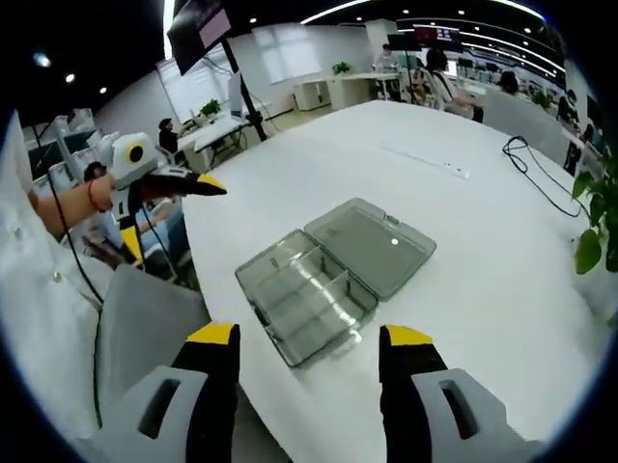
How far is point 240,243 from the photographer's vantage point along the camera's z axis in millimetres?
376

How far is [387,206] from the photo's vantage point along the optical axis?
1.150 ft

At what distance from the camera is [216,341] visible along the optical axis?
77mm

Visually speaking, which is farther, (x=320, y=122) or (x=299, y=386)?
(x=320, y=122)

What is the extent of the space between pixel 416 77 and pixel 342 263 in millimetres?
4284

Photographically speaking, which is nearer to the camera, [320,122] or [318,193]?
[318,193]

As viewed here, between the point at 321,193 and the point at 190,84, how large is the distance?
5064 millimetres

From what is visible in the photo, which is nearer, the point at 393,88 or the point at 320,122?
the point at 320,122

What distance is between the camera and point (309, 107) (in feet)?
13.39

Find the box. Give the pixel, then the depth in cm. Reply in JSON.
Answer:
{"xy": [309, 290], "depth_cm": 27.3}

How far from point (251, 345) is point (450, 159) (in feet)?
1.94

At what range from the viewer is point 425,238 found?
249 millimetres

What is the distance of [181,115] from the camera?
132.44 inches

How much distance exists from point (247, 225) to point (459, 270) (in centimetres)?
39.1

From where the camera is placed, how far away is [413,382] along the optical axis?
0.175 feet

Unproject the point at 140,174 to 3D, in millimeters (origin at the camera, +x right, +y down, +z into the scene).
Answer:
(-234, -86, 201)

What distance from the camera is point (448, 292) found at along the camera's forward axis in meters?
0.22

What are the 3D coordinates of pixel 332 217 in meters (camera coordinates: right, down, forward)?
(0.036, -0.030, 0.321)
